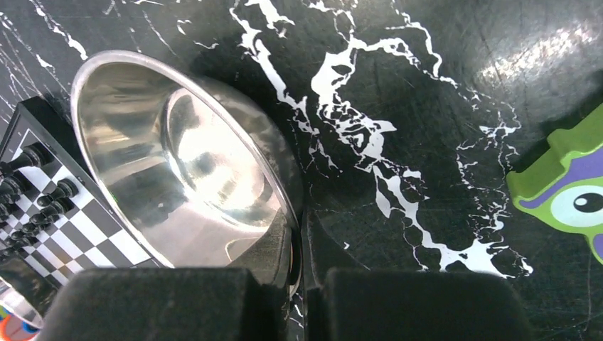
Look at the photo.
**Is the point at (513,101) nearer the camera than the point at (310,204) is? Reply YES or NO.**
YES

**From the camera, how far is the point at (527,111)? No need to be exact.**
11cm

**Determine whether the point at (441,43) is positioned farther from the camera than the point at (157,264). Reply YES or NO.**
NO

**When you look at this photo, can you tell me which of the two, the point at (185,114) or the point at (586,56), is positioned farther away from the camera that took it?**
the point at (185,114)

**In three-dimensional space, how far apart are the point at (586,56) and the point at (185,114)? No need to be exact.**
17cm

